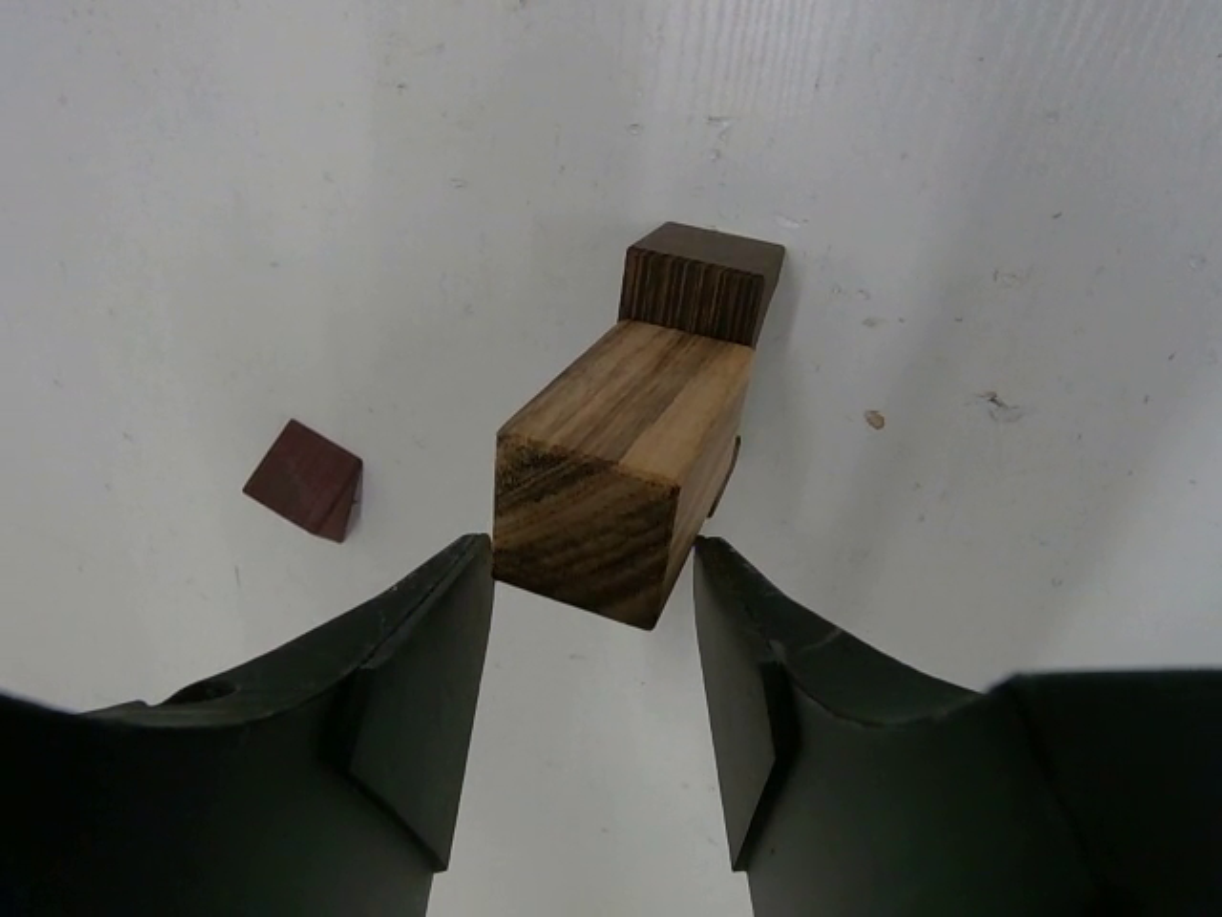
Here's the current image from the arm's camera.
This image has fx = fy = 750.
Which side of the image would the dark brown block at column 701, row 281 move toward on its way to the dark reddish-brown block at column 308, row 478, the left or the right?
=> left
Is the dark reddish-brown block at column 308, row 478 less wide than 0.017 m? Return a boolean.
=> False
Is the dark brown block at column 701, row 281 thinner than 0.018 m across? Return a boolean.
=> False
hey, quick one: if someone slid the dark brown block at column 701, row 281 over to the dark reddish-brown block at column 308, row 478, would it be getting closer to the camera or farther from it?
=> farther
